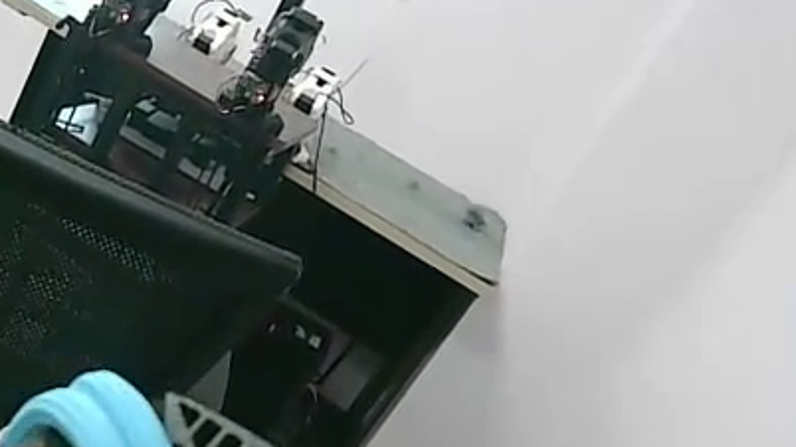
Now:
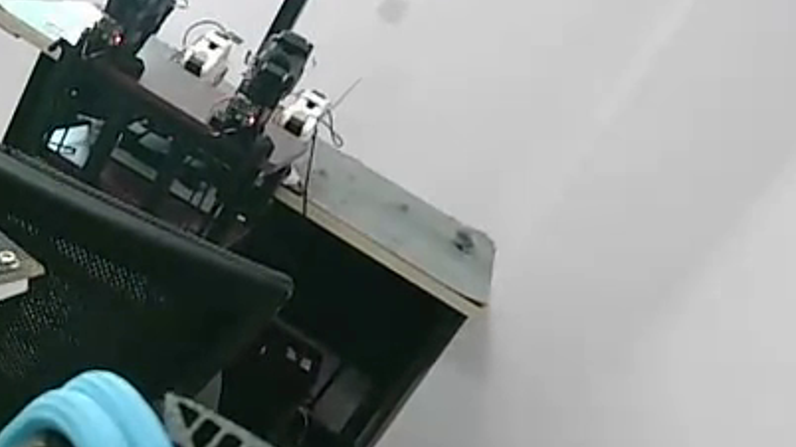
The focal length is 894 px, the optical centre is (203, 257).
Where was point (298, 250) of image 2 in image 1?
[307, 229]
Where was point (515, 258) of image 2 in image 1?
[527, 239]
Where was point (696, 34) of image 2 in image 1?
[710, 9]
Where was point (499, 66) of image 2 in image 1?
[511, 42]
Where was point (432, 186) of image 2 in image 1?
[442, 165]
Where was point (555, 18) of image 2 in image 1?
out of view
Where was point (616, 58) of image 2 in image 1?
[630, 34]
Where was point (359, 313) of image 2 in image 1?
[368, 292]
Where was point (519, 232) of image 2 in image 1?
[530, 210]
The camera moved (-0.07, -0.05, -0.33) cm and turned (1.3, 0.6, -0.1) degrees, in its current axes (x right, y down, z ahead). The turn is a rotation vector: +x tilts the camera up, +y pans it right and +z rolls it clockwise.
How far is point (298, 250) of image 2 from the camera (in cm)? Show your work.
In image 1: (307, 229)
Lens distortion: small
Corrected for the turn = (307, 229) rotated by (-1.3, -0.6, 0.1) degrees = (298, 249)
Disparity in y = 249 - 250 = -1 px, too small to triangulate
Estimated depth: about 175.7 cm
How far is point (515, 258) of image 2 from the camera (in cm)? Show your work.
In image 1: (527, 239)
Lens distortion: small
Corrected for the turn = (527, 239) rotated by (-1.3, -0.6, 0.1) degrees = (516, 260)
Disparity in y = 260 - 258 = 2 px, too small to triangulate
Estimated depth: about 208.5 cm
